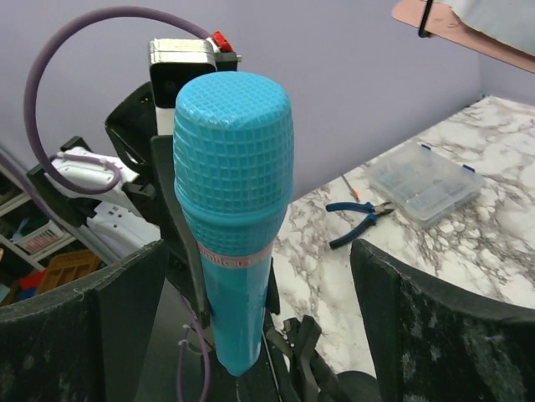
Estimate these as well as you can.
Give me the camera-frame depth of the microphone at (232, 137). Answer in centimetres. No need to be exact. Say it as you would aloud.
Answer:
Ten centimetres
